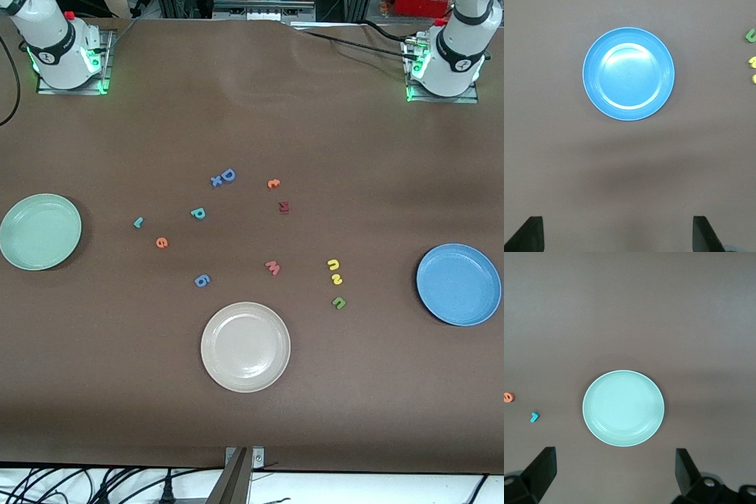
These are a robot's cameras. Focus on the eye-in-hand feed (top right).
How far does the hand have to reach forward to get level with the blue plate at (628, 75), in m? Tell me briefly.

Looks like 0.411 m.

